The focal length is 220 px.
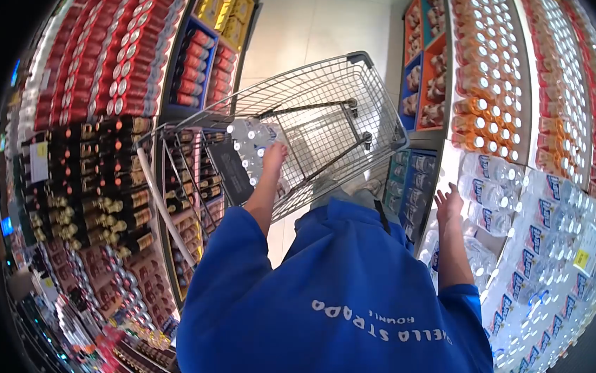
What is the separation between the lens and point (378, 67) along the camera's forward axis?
128.6cm

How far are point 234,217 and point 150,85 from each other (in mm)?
744

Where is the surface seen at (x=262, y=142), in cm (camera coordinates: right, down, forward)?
(-14.5, -18.2, 87.0)

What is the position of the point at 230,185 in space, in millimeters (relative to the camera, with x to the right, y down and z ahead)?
(-265, -7, 825)

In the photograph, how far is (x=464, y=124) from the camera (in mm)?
487

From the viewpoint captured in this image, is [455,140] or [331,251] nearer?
[331,251]

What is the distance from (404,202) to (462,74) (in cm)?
67.9

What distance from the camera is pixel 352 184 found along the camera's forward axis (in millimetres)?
1444

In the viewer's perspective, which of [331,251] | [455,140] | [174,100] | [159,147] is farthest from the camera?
[174,100]

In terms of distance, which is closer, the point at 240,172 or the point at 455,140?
the point at 455,140

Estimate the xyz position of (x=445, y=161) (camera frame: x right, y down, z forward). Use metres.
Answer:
(0.492, -0.093, 0.603)

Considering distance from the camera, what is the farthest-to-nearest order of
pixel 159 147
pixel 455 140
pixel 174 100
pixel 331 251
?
1. pixel 174 100
2. pixel 159 147
3. pixel 455 140
4. pixel 331 251

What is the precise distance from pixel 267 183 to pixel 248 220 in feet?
0.515

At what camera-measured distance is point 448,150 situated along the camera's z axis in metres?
0.592

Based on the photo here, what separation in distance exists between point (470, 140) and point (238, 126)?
88.2cm

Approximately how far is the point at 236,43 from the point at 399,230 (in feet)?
5.009

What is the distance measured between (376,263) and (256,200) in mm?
295

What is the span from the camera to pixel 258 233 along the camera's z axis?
405 mm

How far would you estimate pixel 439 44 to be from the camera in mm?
707

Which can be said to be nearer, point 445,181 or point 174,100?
point 445,181

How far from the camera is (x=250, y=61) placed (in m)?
1.395

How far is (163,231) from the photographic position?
875 mm

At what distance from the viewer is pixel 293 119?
97.7cm
